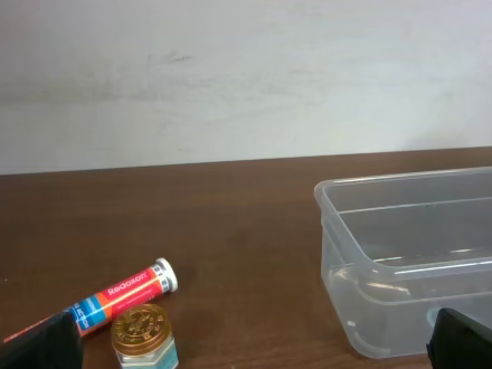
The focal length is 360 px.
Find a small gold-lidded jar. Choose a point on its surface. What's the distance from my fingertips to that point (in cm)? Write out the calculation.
Where the fingertips would meet: pixel (256, 330), depth ≈ 9.5 cm
Small gold-lidded jar: pixel (142, 339), depth ≈ 24.3 cm
Ahead = object depth − fingertip depth = 24.3 − 9.5 = 14.8 cm
Right of the fingertips ≈ -7.8 cm
Down from the fingertips ≈ 5.8 cm
Distance = √(ahead² + right² + down²) = √(14.8² + (-7.8)² + 5.8²) = 17.7 cm
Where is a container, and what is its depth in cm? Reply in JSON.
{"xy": [435, 235], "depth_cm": 37.5}
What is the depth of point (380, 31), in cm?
55.1
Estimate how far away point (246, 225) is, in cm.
45.2
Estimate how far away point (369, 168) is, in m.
0.591
